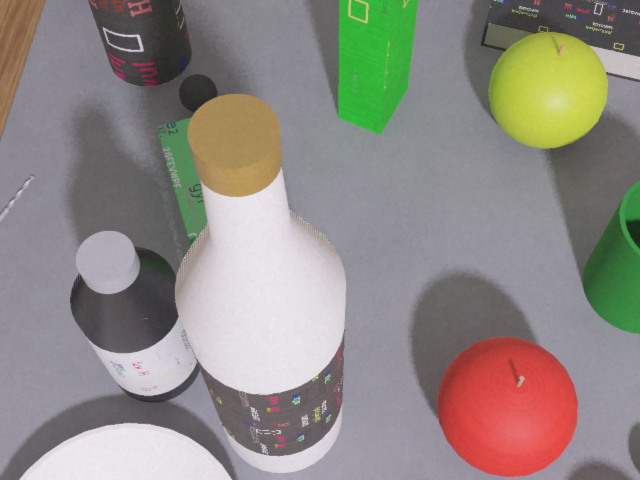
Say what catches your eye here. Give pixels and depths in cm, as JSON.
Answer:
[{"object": "bottle", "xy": [132, 317], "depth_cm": 44.6}]

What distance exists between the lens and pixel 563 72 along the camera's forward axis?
22.50 inches

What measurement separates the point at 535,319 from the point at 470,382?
0.113 m

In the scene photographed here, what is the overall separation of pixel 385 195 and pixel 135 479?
0.260 meters

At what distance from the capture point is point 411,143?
0.637 meters

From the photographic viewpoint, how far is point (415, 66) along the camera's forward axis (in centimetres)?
67.3

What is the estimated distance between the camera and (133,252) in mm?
430

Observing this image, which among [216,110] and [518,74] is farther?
[518,74]

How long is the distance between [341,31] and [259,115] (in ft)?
1.005

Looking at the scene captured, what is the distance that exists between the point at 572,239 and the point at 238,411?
29.3 centimetres

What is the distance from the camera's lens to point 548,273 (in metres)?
0.582

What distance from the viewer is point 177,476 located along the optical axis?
1.665 ft

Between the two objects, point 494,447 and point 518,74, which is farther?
point 518,74

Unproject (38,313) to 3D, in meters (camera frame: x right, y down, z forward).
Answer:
(-0.191, 0.050, 0.573)

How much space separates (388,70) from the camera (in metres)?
0.582

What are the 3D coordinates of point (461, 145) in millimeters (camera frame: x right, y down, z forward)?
(107, -71, 635)

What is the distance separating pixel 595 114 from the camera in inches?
23.12

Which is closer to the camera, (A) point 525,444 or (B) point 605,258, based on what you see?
(A) point 525,444
